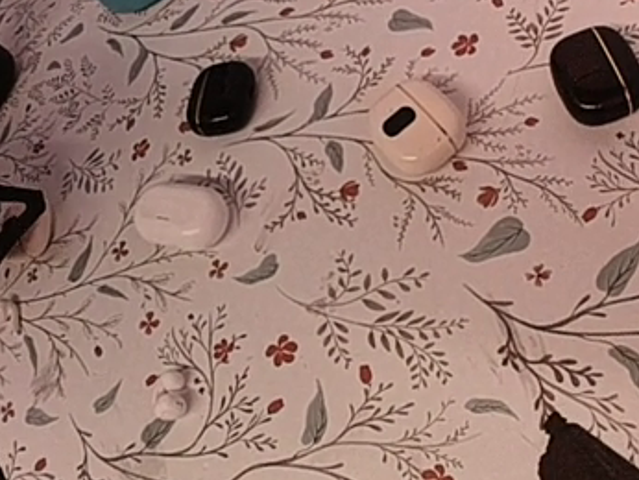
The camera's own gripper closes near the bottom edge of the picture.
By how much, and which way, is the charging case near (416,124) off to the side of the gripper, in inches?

Right: 3.0 in.

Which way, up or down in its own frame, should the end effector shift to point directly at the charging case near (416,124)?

Down.

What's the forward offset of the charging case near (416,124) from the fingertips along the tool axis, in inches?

8.9 in.

